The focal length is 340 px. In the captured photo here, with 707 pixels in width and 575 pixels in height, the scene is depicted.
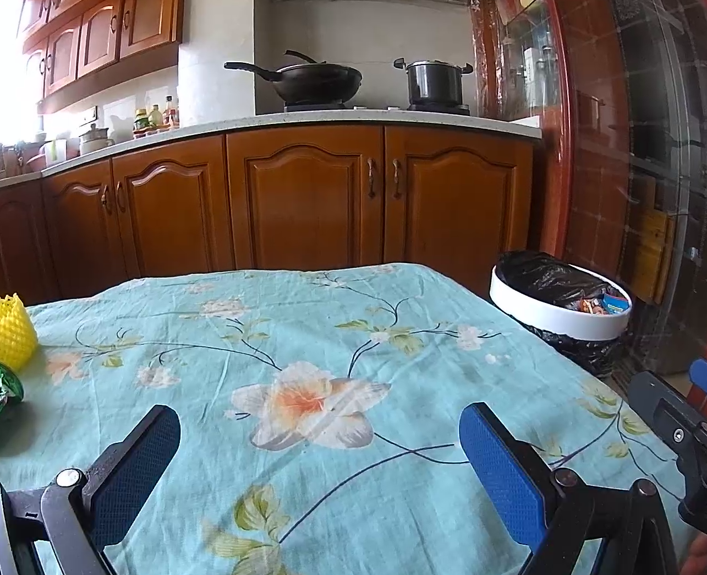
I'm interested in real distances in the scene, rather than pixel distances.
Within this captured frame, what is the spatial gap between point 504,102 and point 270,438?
1.49 meters

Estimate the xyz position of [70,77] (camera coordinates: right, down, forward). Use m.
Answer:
(-1.329, -1.081, 0.974)

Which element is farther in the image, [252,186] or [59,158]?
[59,158]

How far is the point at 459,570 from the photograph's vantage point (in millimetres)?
107

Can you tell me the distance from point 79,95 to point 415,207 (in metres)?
1.89

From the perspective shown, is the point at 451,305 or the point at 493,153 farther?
the point at 493,153

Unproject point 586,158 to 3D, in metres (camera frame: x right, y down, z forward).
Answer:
(0.601, -0.332, 0.671)

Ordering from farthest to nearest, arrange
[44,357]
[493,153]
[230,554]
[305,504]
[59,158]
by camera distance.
[59,158]
[493,153]
[44,357]
[305,504]
[230,554]

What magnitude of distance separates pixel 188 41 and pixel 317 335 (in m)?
1.41

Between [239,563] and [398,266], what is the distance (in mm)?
458

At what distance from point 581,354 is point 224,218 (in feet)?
3.16

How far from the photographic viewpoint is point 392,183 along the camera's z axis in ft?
3.00

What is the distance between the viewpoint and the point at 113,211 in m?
0.96

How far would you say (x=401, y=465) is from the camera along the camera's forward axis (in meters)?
0.17

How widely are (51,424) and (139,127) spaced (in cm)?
163.1

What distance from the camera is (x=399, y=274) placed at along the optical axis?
48.6 cm

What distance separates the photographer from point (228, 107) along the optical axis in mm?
1109

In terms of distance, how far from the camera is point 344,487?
15.7cm

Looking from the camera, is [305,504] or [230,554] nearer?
[230,554]

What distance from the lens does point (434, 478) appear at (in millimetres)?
161

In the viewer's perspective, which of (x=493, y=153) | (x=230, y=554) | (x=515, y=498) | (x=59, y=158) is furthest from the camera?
(x=59, y=158)

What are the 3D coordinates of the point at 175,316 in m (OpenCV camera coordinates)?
(-0.202, 0.032, 0.350)

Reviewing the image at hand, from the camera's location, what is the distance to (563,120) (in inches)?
28.03
